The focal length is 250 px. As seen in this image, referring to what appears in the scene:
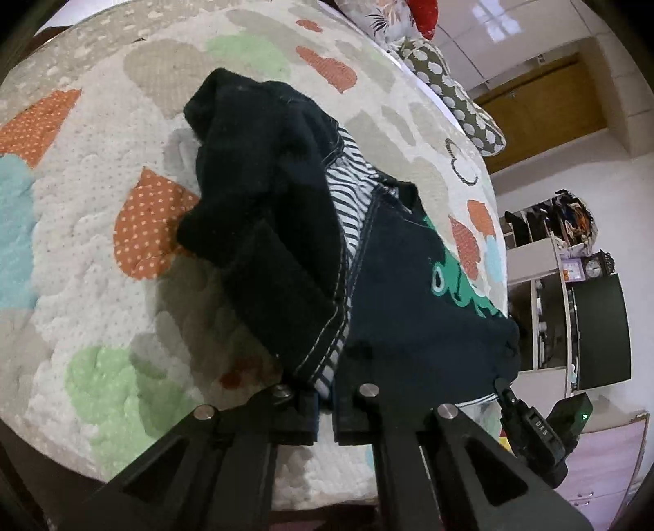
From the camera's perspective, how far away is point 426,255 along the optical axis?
0.198 metres

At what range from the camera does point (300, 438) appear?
0.218ft

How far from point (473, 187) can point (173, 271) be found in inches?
19.63

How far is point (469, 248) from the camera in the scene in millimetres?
317

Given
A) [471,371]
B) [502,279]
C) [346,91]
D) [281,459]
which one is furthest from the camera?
[502,279]

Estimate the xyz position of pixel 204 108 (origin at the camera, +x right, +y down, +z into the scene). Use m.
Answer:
(-0.067, -0.092, 0.104)

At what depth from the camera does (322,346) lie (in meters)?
0.095

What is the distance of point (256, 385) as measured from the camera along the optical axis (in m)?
0.116

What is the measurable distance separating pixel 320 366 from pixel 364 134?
0.230 m

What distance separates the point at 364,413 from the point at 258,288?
0.061 metres

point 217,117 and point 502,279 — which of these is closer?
point 217,117

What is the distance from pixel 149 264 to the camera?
9.7cm

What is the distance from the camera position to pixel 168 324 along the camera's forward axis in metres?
0.097

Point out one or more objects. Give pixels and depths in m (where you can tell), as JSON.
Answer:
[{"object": "dark navy cotton pants", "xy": [286, 228], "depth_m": 0.102}, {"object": "pastel quilted bedspread", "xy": [81, 253]}]

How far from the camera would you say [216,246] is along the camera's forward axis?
0.099m

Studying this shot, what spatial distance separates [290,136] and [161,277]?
0.294 feet

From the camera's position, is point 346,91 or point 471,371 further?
point 346,91

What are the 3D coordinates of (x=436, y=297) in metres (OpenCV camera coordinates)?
(0.095, 0.020, 0.198)
